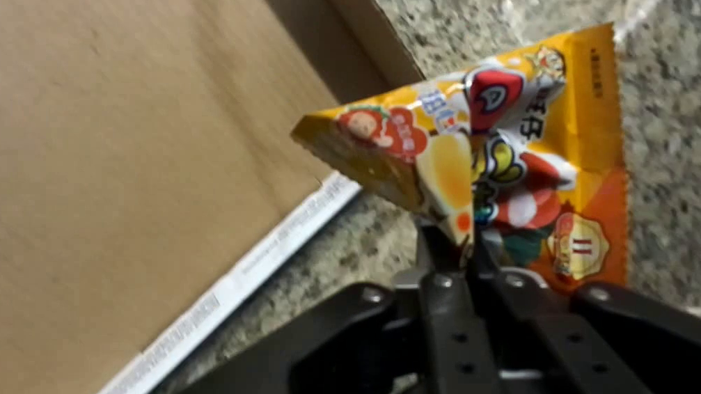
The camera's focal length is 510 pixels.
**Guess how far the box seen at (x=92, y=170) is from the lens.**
approximately 281 mm

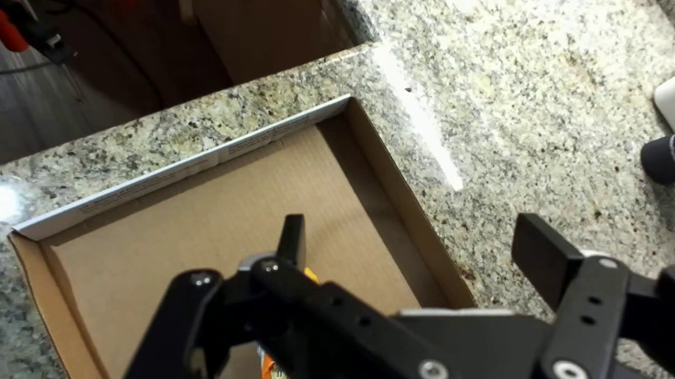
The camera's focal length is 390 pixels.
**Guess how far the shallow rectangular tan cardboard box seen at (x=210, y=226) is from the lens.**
approximately 373 mm

